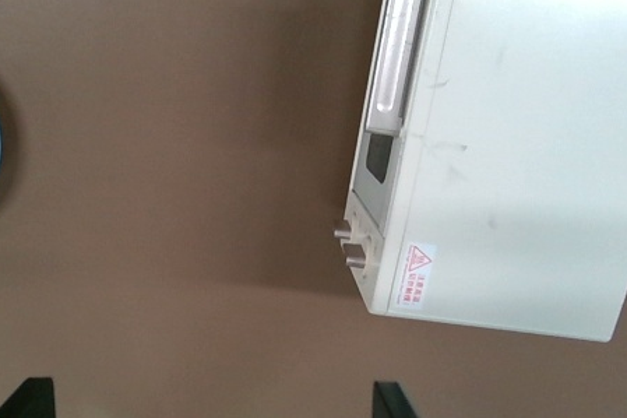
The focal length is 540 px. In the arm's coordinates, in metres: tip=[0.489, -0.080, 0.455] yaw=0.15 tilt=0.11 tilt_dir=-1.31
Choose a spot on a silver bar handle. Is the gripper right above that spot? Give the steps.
Silver bar handle: at (397, 37)
Where the gripper would land: (245, 146)
Error right in the picture ≈ 0.116 m
Error up in the picture ≈ 0.106 m
Picture right, in the arm's axes = (cos(yaw), sin(yaw)) = (cos(0.15), sin(0.15)) = (0.989, 0.149)
Picture up, in the arm's axes = (-sin(yaw), cos(yaw)) = (-0.149, 0.989)
Move = error right × picture right + error up × picture up = 0.116 × (0.989, 0.149) + 0.106 × (-0.149, 0.989) = (0.099, 0.122) m
Goal = tip + move = (0.489, -0.080) + (0.099, 0.122) = (0.588, 0.042) m
Distance to move = √(0.099² + 0.122²) = 0.157 m
Lined up (within 0.02 m)? 0.157 ≥ 0.02, so no
